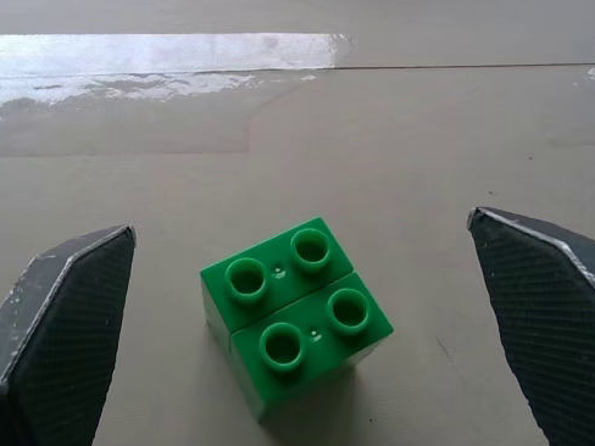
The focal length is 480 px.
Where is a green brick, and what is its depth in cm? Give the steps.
Position in the image: (281, 295)
Edge pixels: (251, 247), (327, 378)
Apparent size = √((327 - 251)² + (378 - 247)²) = 151 px
Physical size ≈ 3.3 cm
Depth = focal length × physical size / apparent size = 480 × 3.3 / 151 = 10.5 cm
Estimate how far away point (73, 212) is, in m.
0.15
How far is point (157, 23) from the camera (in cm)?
20.0
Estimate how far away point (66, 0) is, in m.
0.20
